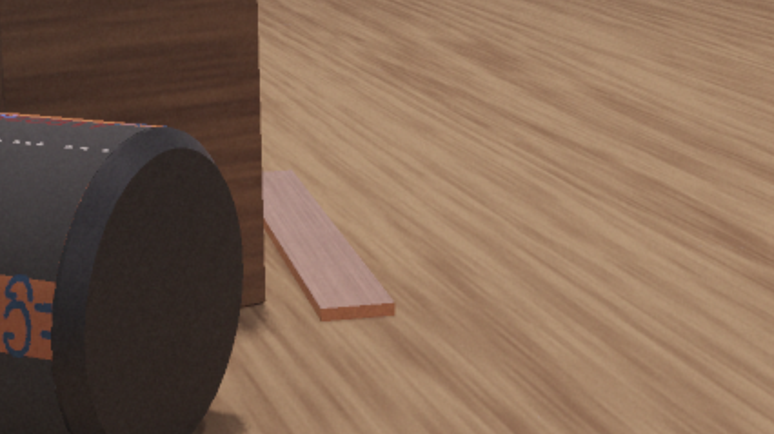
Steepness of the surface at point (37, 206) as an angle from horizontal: 44 deg
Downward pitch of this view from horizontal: 16 deg
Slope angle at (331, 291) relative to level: 0 deg
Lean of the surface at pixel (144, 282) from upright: 0 deg
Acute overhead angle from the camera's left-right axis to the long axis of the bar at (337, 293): 76 deg
